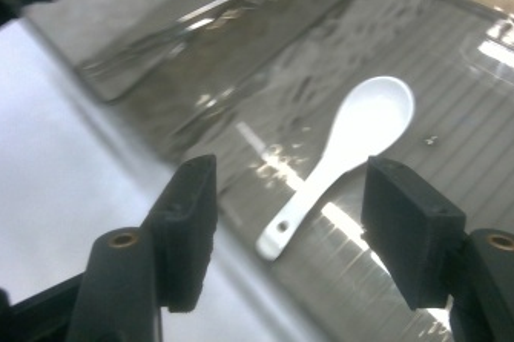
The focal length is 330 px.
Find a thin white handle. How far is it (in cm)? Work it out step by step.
Location: (278, 233)
Opposite edges: (261, 255), (331, 164)
Span in pixels = √((331 - 261)² + (255 - 164)²) = 115 px
Physical span ≈ 6.8 cm
Distance = focal length · physical span / span in pixels = 330 · 6.8 / 115 = 19.5 cm
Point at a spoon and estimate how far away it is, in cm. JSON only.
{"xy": [372, 120], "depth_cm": 20.7}
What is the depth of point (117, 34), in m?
0.31
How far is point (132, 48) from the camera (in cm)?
30.5
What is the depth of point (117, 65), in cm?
29.8
